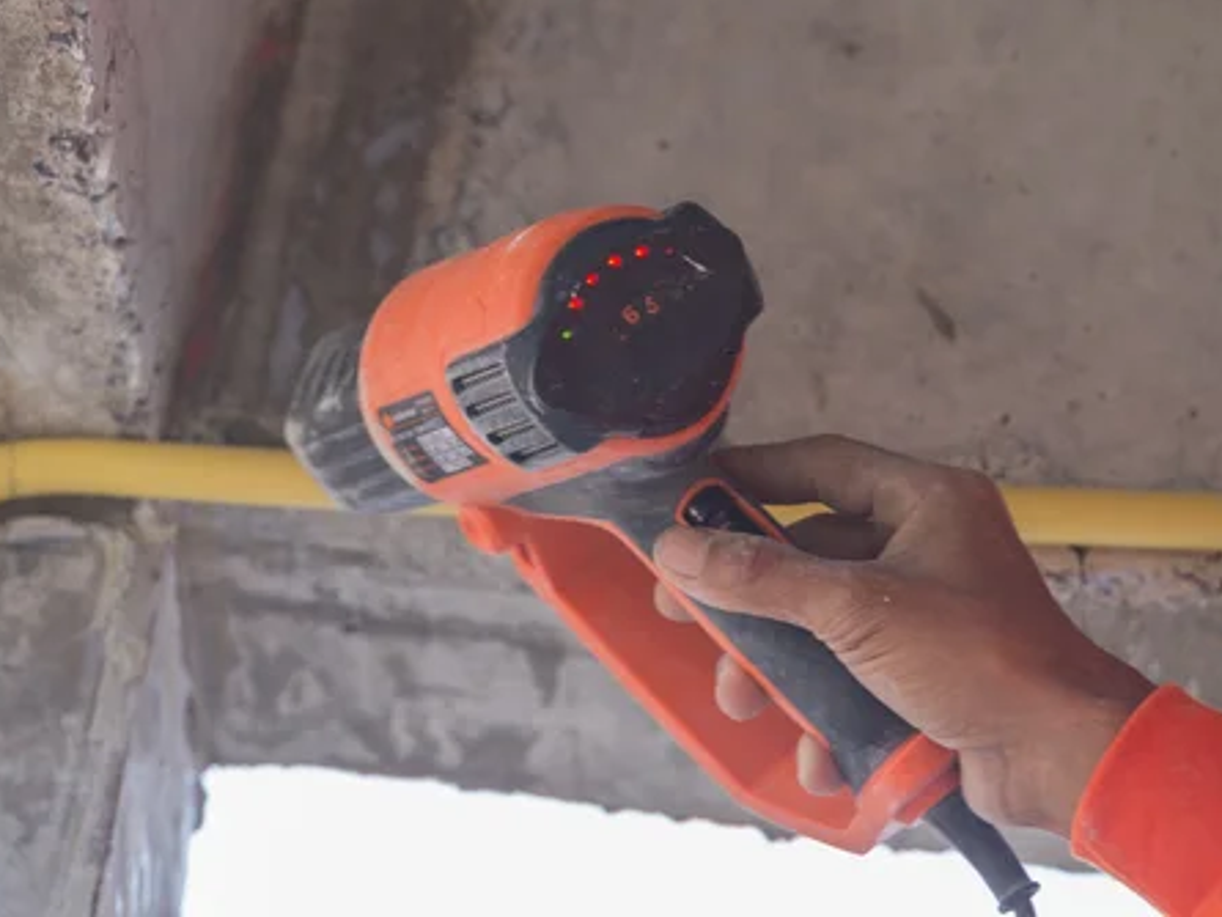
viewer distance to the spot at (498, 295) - 30 inches
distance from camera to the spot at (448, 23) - 41 inches
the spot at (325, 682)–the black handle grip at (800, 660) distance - 12 inches
